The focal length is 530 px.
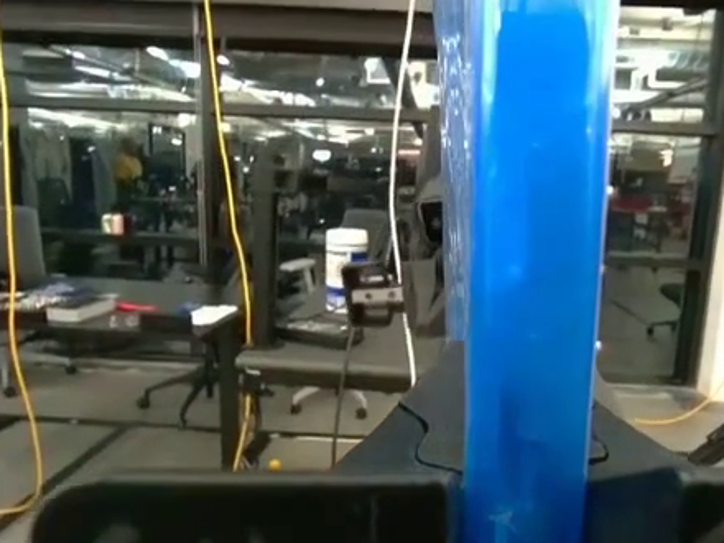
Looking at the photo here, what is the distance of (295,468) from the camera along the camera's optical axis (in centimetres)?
262.2

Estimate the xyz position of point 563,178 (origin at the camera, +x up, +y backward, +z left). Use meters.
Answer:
(0.009, -0.052, -0.021)

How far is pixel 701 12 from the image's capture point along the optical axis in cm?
326.3

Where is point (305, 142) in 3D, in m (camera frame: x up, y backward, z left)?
(0.853, -3.599, 0.361)

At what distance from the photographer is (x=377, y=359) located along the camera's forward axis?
1111 millimetres

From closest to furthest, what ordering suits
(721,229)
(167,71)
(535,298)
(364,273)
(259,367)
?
(535,298) < (364,273) < (259,367) < (721,229) < (167,71)

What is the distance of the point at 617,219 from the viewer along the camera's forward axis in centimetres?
364.4

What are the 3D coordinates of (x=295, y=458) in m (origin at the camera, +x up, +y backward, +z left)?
(-0.933, -2.711, 0.323)

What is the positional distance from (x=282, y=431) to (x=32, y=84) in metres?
2.824

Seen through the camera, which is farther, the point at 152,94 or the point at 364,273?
the point at 152,94

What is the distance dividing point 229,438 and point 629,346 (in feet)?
9.263

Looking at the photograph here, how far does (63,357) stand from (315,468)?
2.296 m

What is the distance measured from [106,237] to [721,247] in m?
4.137

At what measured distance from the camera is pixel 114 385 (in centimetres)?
364.3

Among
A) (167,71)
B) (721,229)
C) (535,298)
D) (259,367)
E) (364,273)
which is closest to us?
(535,298)

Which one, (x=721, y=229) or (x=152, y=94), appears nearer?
(x=721, y=229)

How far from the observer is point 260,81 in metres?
3.556

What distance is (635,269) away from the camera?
11.933 feet

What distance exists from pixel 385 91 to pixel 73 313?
2.289 m

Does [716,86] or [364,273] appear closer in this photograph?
[364,273]

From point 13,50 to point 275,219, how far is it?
3591mm

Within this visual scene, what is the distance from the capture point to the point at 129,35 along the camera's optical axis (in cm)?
350.9

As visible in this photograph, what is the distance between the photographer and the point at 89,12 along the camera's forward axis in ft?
11.405
